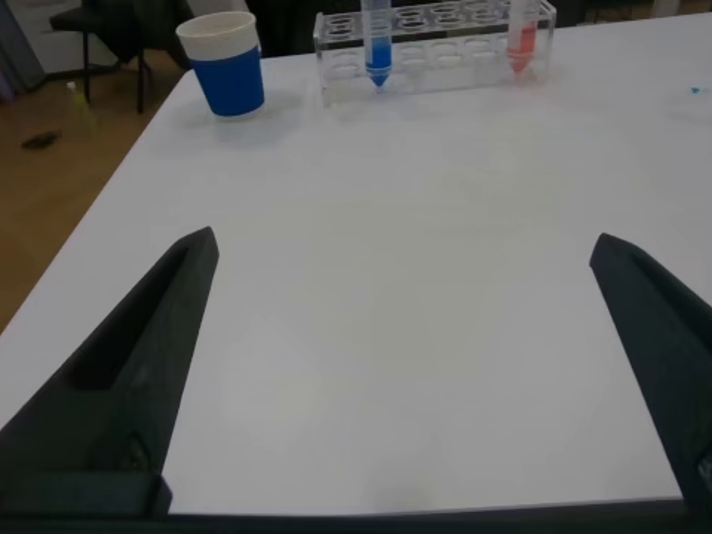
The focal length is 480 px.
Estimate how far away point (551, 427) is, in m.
0.23
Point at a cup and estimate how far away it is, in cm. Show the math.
Position in the image: (217, 36)
Opposite edges: (194, 70), (259, 60)
Apparent size = sqrt((259 - 194)^2 + (70 - 60)^2) = 66 px
Real size ≈ 6.3 cm
Distance = focal length * real size / apparent size = 480 * 6.3 / 66 = 45.8 cm
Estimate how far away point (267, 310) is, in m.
0.30
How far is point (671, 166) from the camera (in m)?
0.37
